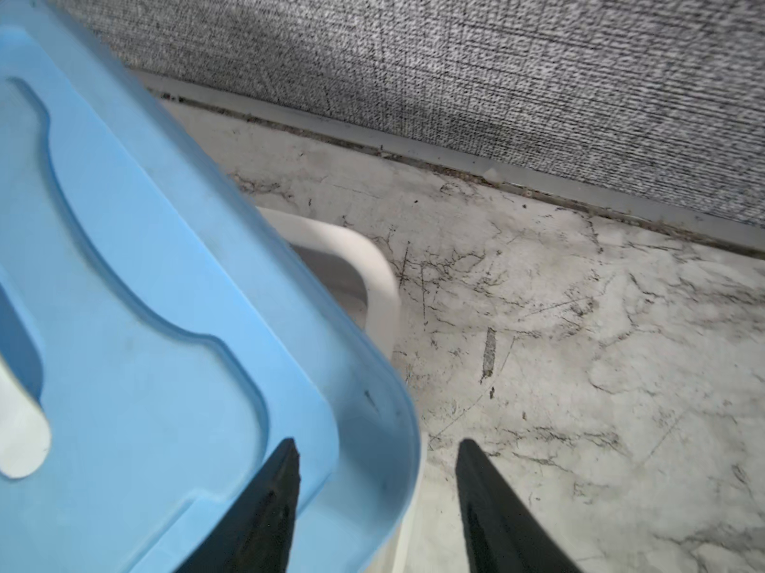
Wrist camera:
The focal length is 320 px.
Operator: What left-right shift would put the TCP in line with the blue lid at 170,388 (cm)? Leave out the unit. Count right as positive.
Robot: -8.0
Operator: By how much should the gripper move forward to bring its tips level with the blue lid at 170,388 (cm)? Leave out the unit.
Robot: 3.2
